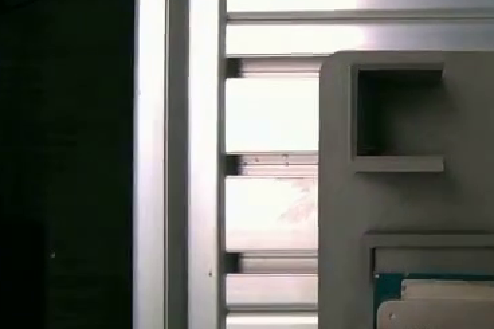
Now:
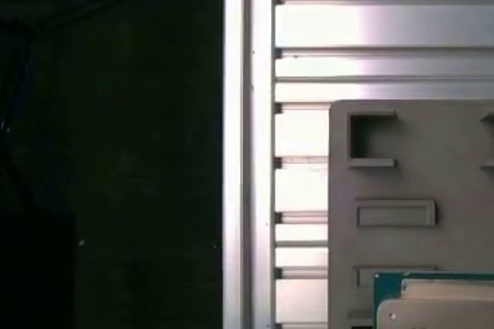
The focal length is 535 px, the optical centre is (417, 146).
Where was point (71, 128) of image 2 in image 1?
[42, 124]
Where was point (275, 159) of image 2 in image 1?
[227, 157]
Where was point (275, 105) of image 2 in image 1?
[227, 62]
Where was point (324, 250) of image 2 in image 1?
[312, 321]
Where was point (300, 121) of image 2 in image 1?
[269, 91]
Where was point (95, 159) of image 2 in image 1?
[70, 159]
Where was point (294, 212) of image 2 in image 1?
[260, 253]
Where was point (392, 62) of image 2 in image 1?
out of view
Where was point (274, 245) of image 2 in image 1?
[225, 310]
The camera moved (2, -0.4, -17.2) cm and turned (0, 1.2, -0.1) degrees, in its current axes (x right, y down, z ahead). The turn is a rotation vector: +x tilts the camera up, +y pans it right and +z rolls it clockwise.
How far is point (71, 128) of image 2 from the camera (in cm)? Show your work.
Match in image 1: (42, 124)
Lens distortion: too large to triangulate
Estimated depth ~ 121.1 cm
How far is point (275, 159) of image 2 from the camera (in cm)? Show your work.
Match in image 1: (227, 157)
Lens distortion: small
Corrected for the turn = (227, 157) rotated by (0, -1.2, 0.1) degrees = (214, 157)
Disparity in x = 214 - 275 = -61 px
Pixels from centre = 214 - 417 = -203 px
Depth = (focal length * move right - pixels from centre * move ahead) / disparity = (535 * 2 - (-203) * (-17.2)) / (-61) = (1070 - 3491.6) / (-61) = -2421.6 / (-61) = 39.7 cm
